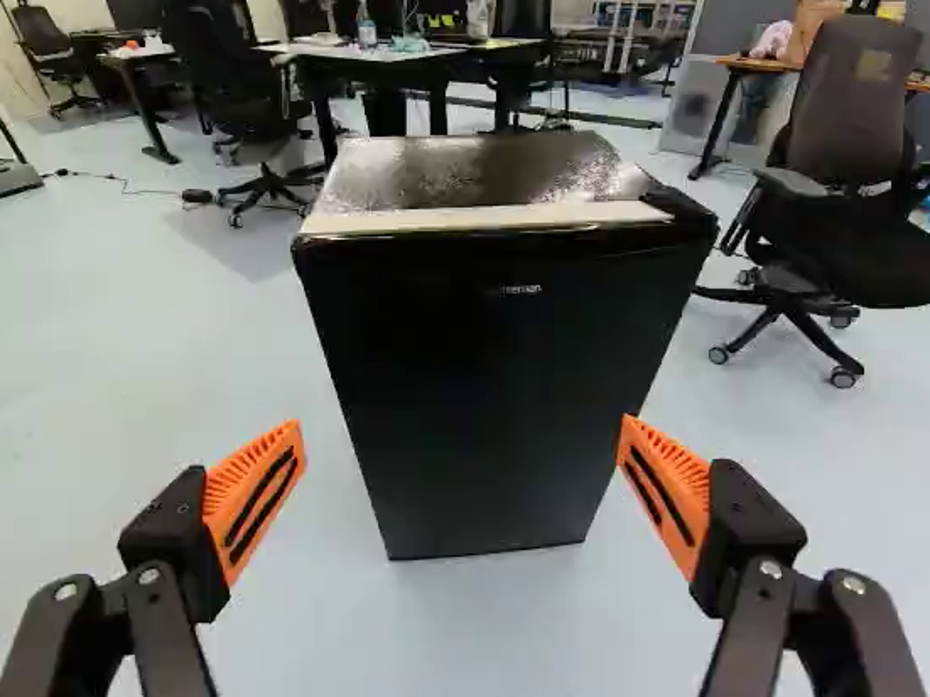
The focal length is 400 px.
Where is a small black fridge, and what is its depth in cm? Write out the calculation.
Position in the image: (488, 367)
Edges: (322, 351), (671, 335)
Apparent span = √((671 − 322)² + (351 − 335)²) = 349 px
True span ≈ 46.0 cm
Depth = focal length × true span ÷ apparent span = 400 × 46.0 ÷ 349 = 52.7 cm
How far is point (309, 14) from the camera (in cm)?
400.2
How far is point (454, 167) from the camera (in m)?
0.600
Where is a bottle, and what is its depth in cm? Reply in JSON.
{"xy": [367, 24], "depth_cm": 207.6}
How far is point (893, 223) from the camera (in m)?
1.241
